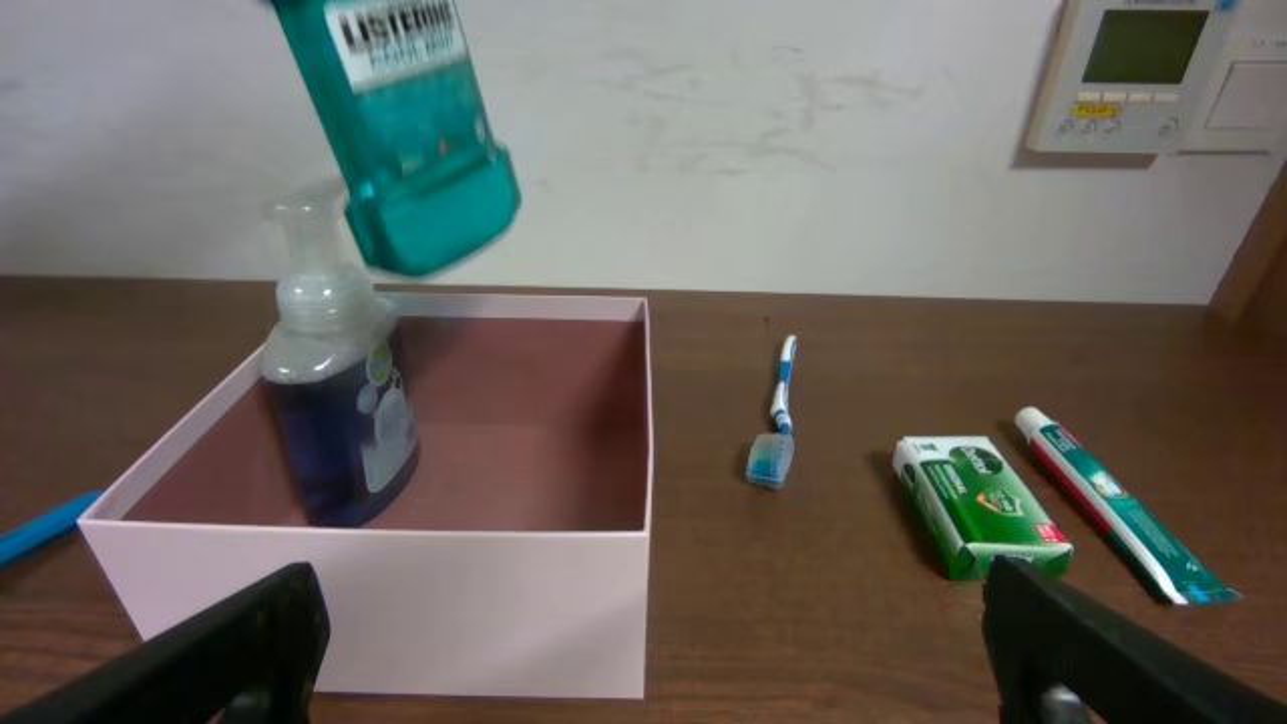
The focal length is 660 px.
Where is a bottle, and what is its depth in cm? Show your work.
Location: (332, 371)
Endpoints: (263, 370), (398, 342)
Span in the image = √((398 − 263)² + (370 − 342)²) = 138 px
Real span ≈ 6.3 cm
Depth = focal length × real span / span in the image = 660 × 6.3 / 138 = 30.1 cm
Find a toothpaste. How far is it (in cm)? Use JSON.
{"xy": [1181, 580], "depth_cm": 30.9}
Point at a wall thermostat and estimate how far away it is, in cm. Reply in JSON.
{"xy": [1137, 47], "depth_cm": 50.5}
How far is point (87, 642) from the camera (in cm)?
27.8
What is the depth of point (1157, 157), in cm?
56.3
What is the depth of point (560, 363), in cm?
39.7
